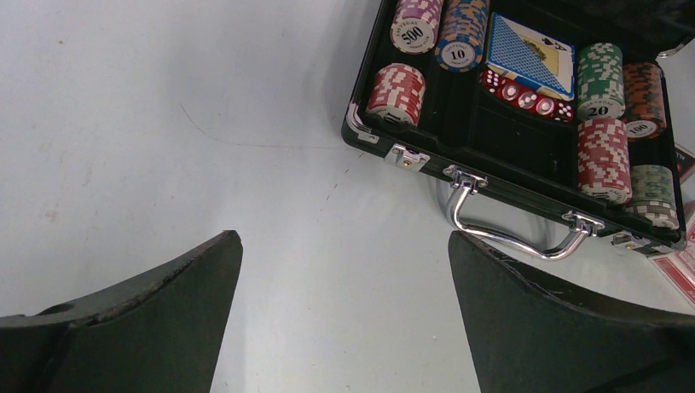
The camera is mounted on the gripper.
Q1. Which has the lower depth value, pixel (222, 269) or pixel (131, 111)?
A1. pixel (222, 269)

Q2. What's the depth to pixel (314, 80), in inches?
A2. about 11.9 inches

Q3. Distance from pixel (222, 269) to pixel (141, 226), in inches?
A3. about 5.3 inches

